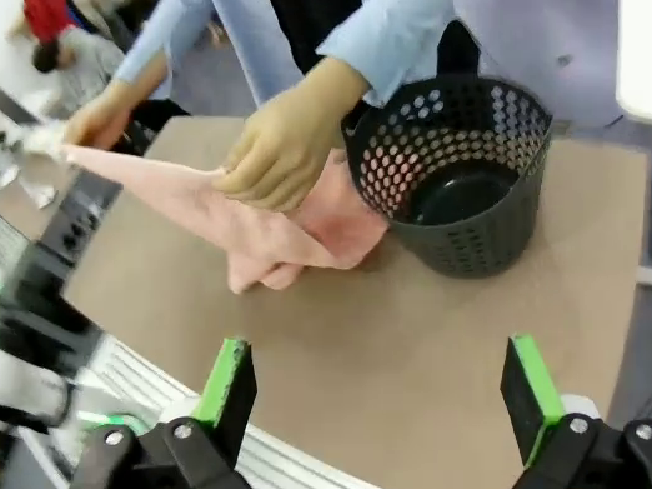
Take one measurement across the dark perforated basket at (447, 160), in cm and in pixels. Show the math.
True size ~ 23.6 cm
Opposite edges: (349, 154), (538, 189)
Size in the image = sqrt((538 - 349)**2 + (189 - 154)**2) = 192 px
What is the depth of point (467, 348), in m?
0.588
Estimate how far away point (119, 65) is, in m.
2.432
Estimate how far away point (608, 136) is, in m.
1.622
